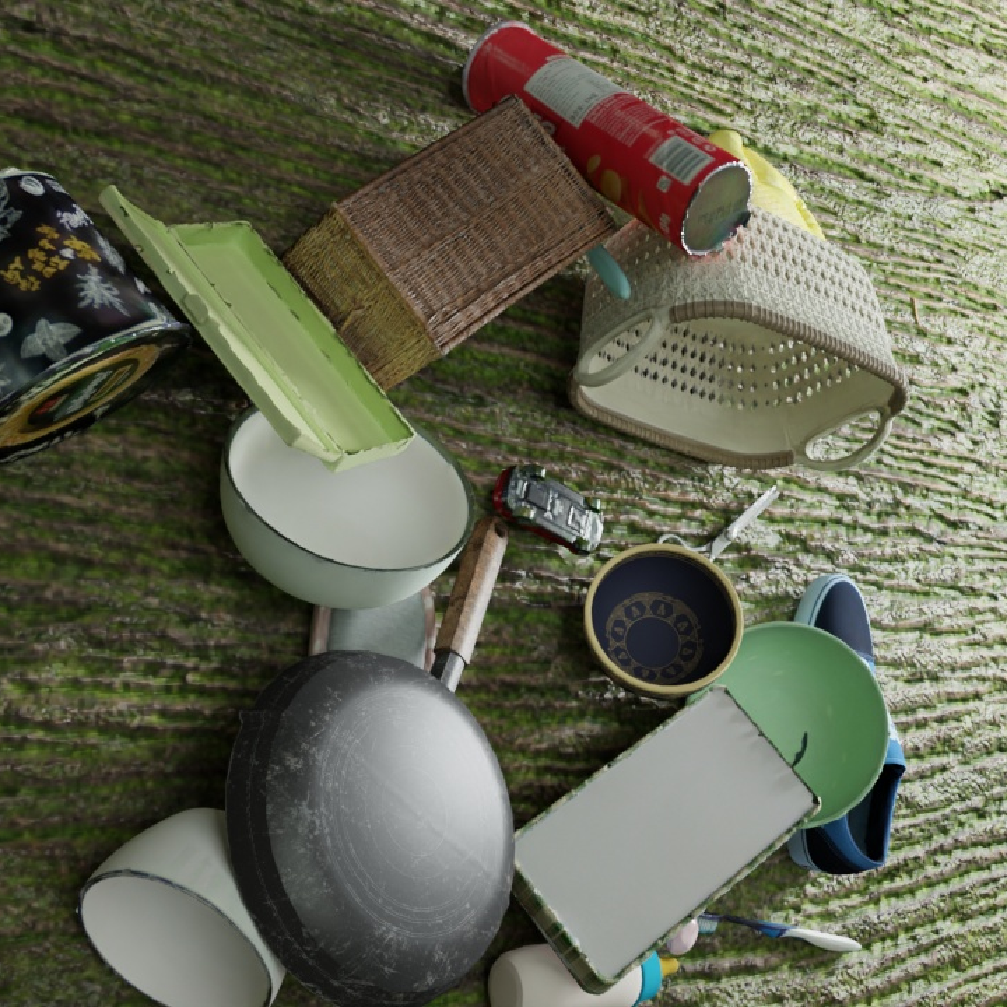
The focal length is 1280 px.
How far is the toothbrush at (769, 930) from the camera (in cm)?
98.5
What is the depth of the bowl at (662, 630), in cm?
92.7
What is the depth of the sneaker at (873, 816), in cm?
102.0
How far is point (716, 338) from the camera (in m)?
0.89
